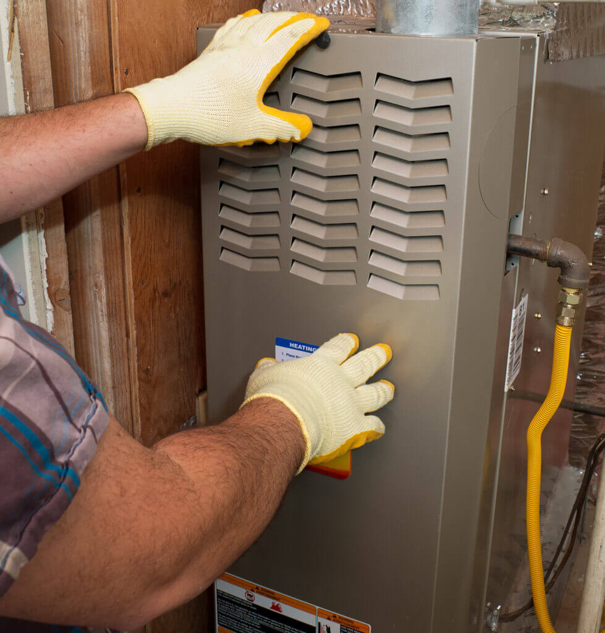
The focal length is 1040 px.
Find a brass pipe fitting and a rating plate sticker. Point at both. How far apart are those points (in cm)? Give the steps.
Brass pipe fitting: at (568, 306), depth ≈ 114.5 cm
Rating plate sticker: at (516, 342), depth ≈ 121.2 cm
Difference in the image plane ≈ 6.1 cm
Depth difference = 121.2 - 114.5 = 6.7 cm
Distance = sqrt(difference in the image plane^2 + depth difference^2) = sqrt(6.1^2 + 6.7^2) = 9.1 cm
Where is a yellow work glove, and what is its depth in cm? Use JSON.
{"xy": [231, 84], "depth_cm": 108.5}
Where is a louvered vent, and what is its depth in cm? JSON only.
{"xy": [346, 185], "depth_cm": 107.8}
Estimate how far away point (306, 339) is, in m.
1.16
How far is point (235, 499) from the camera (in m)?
0.96
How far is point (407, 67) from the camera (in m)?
1.01
